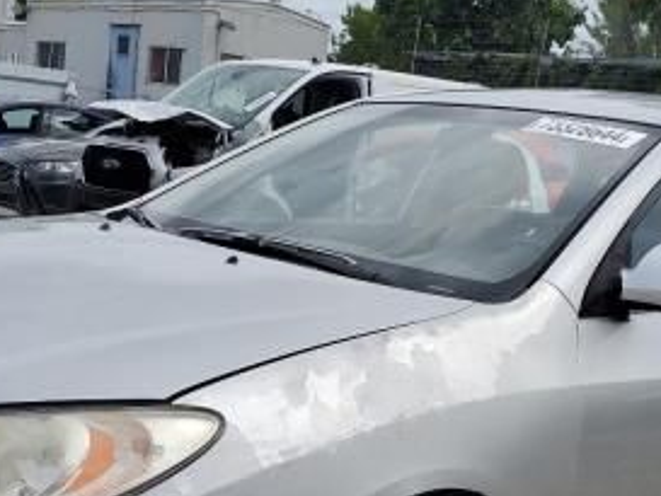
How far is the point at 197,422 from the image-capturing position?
7.56 feet

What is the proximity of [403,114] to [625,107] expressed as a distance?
65cm

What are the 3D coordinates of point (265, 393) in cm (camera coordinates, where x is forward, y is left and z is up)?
(239, 12, -27)

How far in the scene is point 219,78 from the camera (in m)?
11.4

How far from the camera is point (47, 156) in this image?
9782 mm

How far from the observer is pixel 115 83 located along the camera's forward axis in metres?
31.4

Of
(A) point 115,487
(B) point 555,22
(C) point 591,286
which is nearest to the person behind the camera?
(A) point 115,487

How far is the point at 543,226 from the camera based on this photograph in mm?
3121

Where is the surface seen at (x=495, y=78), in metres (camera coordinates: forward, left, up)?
(18.49, -2.32, 2.37)

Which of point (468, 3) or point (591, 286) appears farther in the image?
point (468, 3)

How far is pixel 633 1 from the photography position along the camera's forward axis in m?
19.6

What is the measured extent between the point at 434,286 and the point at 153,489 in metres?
0.94

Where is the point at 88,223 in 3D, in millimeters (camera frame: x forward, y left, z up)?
(3598, 665, 64)

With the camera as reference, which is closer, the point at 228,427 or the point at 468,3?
the point at 228,427

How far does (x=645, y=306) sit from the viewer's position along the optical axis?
2.95 metres

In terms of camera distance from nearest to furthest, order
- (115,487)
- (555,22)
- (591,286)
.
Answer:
1. (115,487)
2. (591,286)
3. (555,22)

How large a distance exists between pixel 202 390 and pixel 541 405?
2.68ft

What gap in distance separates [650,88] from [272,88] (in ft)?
24.6

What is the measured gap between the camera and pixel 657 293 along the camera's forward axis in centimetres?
289

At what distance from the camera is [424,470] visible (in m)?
2.53

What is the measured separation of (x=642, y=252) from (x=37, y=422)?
61.7 inches

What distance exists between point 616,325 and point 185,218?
125 cm

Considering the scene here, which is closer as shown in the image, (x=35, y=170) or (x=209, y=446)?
(x=209, y=446)
